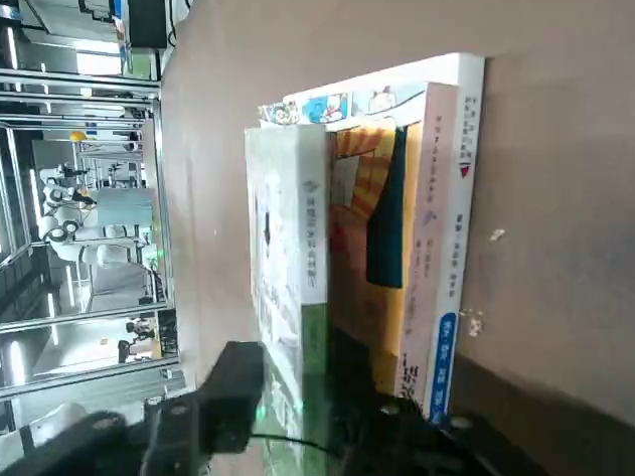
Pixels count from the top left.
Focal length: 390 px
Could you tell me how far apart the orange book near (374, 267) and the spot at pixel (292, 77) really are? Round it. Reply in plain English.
About 20 centimetres.

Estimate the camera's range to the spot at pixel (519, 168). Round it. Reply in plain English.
Looks like 13 centimetres.

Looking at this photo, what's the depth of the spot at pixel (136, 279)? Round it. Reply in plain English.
It's roughly 617 centimetres from the lens.

